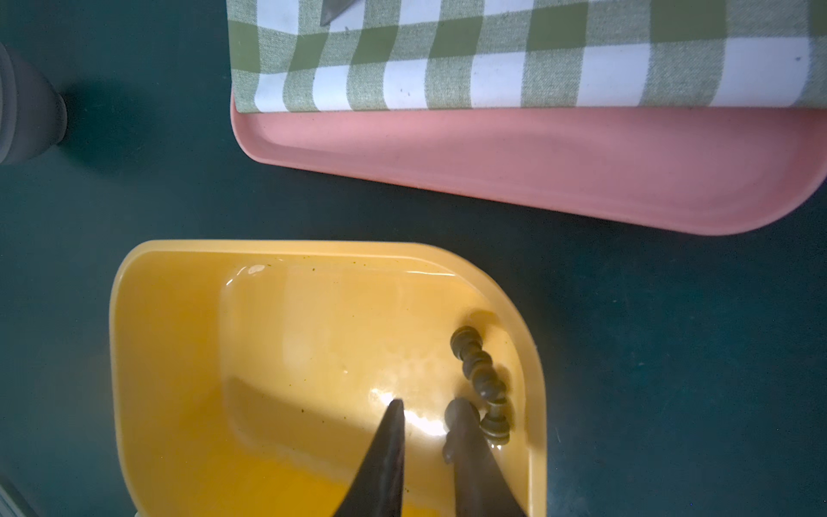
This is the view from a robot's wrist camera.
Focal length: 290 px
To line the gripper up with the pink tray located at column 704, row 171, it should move 4.7 in to the right and 2.4 in up.
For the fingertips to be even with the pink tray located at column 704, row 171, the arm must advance 2.5 in.
